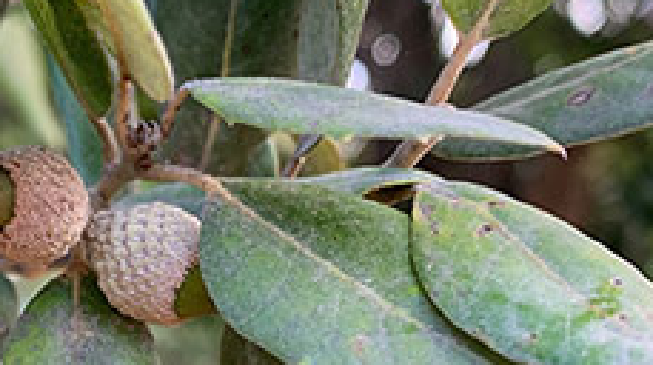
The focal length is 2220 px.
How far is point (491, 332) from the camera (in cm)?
19.1
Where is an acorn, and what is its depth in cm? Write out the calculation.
Location: (149, 263)
Opposite edges: (104, 212), (195, 315)
Apparent span = sqrt((195 - 104)^2 + (315 - 212)^2) = 137 px
Physical span: about 1.3 cm
Depth = focal length * physical span / apparent span = 2220 * 1.3 / 137 = 21.1 cm
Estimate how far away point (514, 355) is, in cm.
18.9
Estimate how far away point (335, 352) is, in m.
0.196
